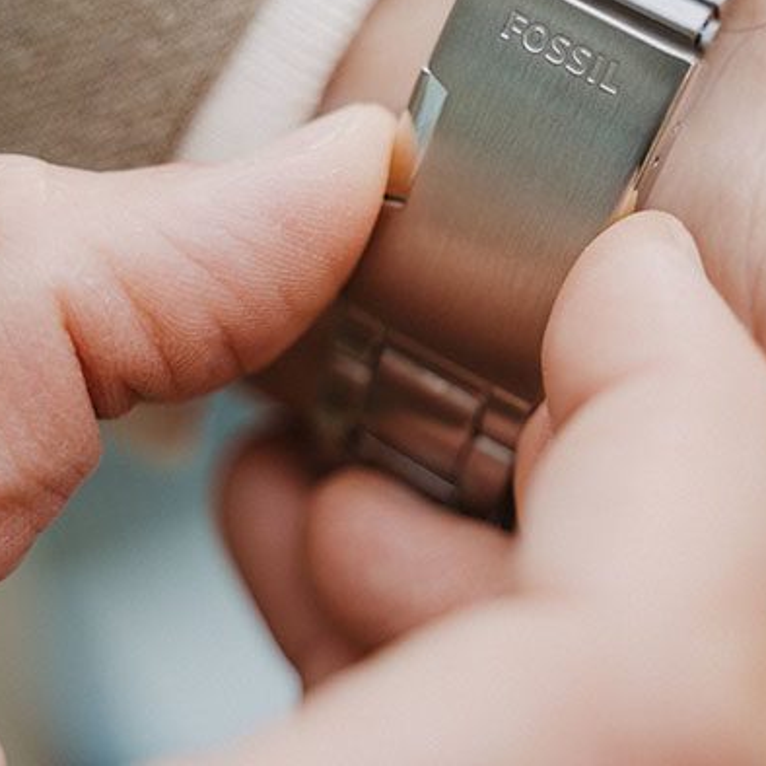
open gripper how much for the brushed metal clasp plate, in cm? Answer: 2.0
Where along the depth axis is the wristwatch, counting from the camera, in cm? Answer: 19.0
